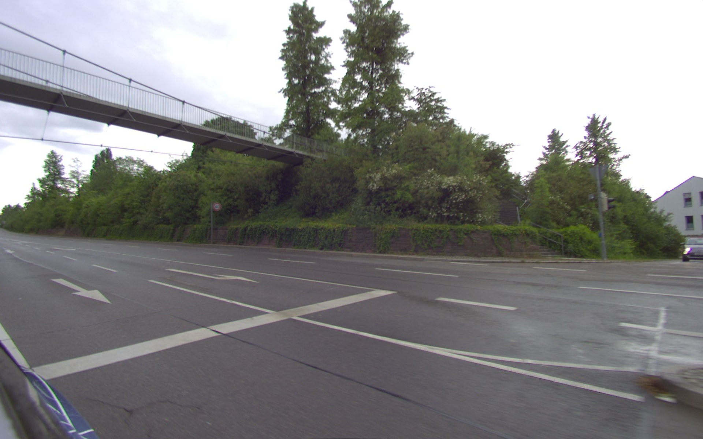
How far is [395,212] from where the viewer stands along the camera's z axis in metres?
18.5

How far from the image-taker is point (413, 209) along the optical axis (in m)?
18.6

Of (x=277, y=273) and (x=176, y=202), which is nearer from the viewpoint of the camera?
(x=277, y=273)

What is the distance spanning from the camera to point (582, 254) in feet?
60.8

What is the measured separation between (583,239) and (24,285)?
22905 mm

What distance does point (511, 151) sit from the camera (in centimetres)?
2649

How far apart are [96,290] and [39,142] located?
47.8ft

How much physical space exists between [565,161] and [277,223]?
24634 millimetres

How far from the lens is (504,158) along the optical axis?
25.9 m

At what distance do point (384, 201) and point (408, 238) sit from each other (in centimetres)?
266

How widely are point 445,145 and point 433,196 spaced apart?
562 centimetres

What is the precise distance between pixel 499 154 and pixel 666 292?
1954 centimetres

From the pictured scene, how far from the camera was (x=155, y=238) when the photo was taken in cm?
3390

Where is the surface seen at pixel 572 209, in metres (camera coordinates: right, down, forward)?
(13.75, -0.50, 22.16)

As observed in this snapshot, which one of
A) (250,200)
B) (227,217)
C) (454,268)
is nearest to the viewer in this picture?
(454,268)

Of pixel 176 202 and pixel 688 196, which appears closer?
pixel 176 202

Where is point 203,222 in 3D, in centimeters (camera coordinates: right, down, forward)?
(-1133, 35, 2901)

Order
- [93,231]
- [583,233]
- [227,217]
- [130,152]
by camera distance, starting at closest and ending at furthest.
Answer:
[583,233]
[130,152]
[227,217]
[93,231]

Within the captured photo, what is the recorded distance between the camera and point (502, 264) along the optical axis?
13918mm

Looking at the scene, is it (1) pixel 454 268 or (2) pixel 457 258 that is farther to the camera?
(2) pixel 457 258

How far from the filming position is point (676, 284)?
8743mm

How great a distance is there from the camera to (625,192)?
33.2 meters

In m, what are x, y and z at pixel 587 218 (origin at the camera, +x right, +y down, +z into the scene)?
(14.04, 0.04, 21.22)
